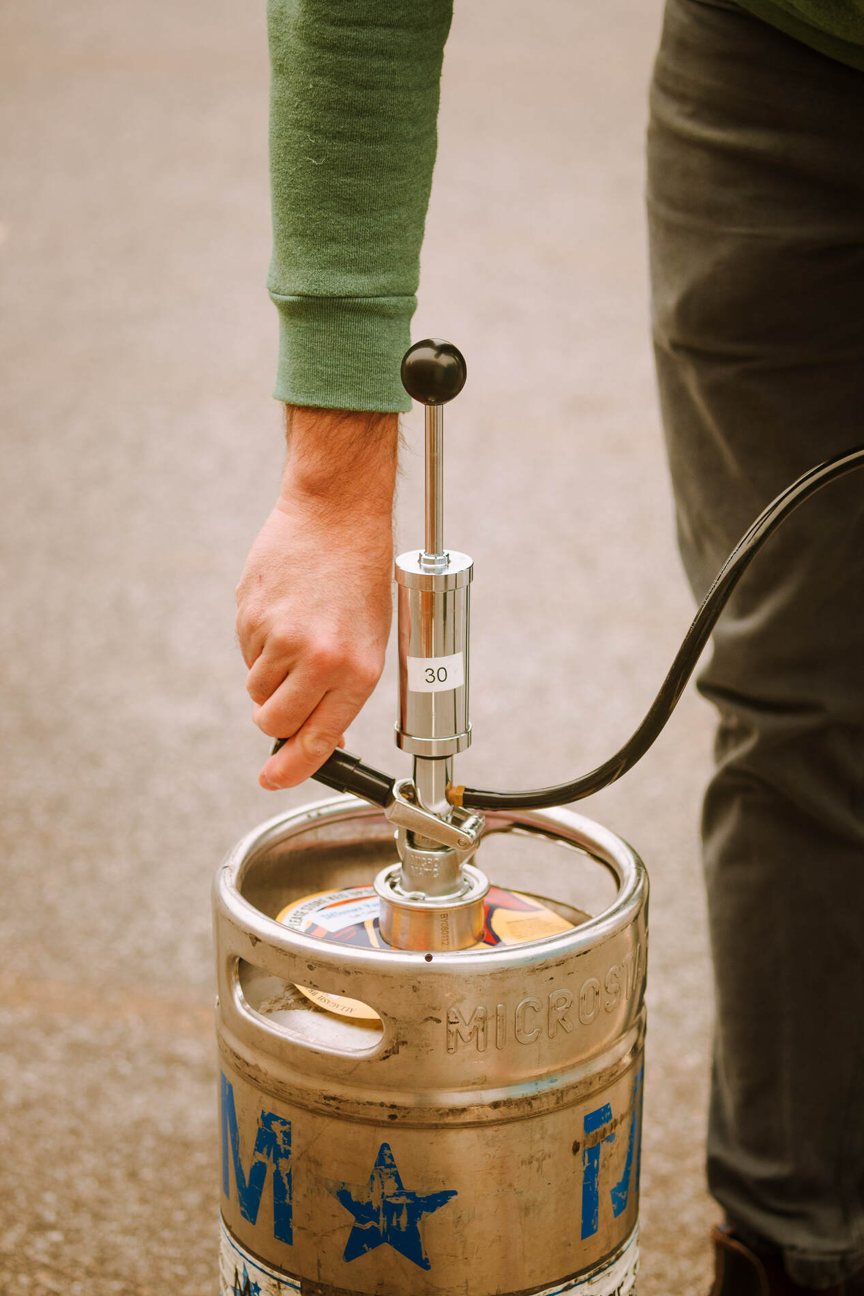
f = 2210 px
The chrome pump cylinder seen at (433, 692) — real length (cm)?
Answer: about 33.0 centimetres
What's the distance from my viewpoint to the chrome pump cylinder seen at (433, 692) (cm)?
Answer: about 119.7 centimetres
